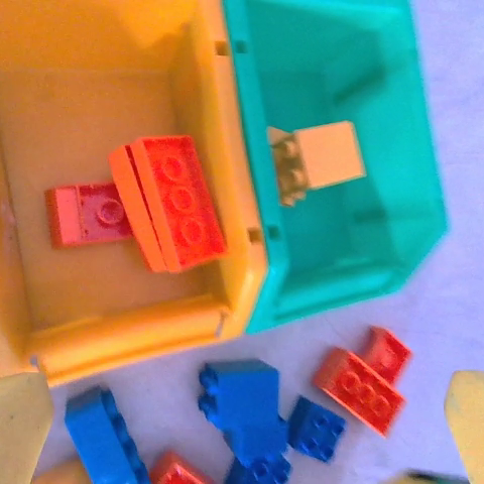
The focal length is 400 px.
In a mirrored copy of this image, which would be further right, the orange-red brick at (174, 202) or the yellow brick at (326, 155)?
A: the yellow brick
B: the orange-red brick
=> B: the orange-red brick
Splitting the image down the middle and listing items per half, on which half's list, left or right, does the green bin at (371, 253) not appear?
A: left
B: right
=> A: left
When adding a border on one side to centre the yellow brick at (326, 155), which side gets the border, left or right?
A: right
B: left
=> A: right
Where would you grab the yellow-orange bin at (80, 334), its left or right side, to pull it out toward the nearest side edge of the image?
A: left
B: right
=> A: left
